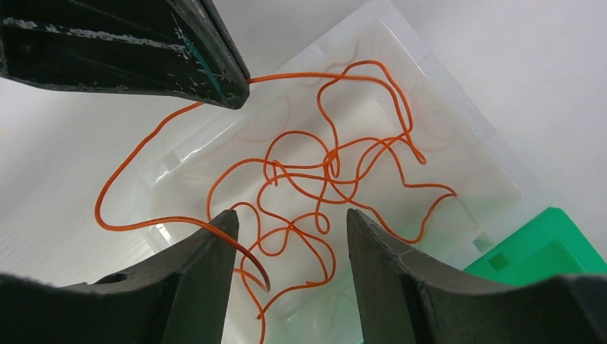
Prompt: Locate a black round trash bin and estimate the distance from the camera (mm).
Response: I don't see any black round trash bin in this image.

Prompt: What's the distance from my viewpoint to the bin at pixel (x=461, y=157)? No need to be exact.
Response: ~220 mm

